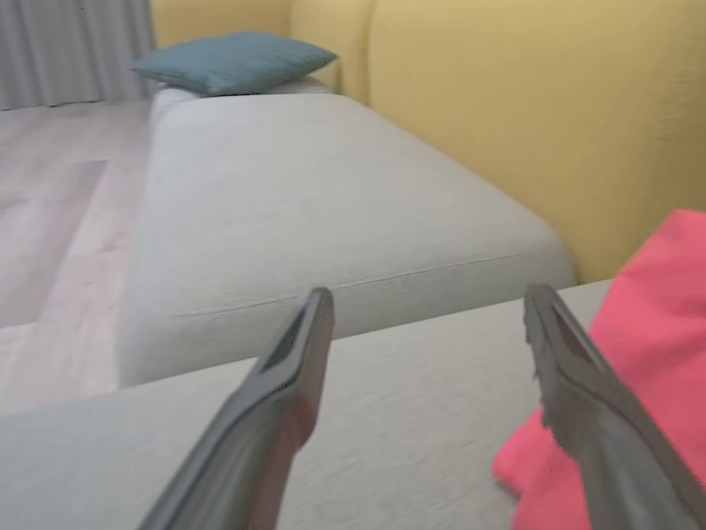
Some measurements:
In this image, the depth of the point at [448, 114] is roughly 101 cm.
The point at [66, 85] lies at roughly 316 cm from the camera.
The camera sees the point at [689, 421] at a depth of 17 cm.
The distance of the point at [448, 114] from the point at [317, 133] is about 27 cm.
